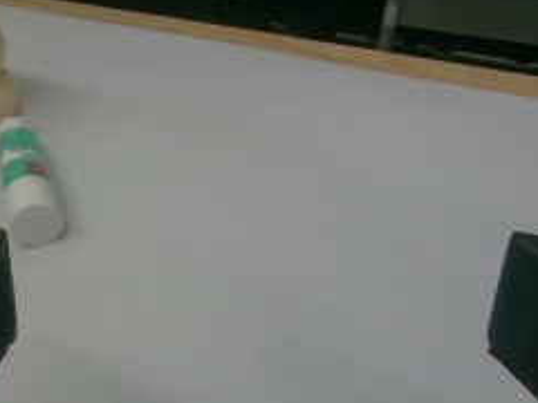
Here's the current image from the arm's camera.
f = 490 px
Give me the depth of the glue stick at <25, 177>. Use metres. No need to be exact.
Approx. 0.24 metres
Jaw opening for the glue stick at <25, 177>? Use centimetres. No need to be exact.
Approx. 2 centimetres
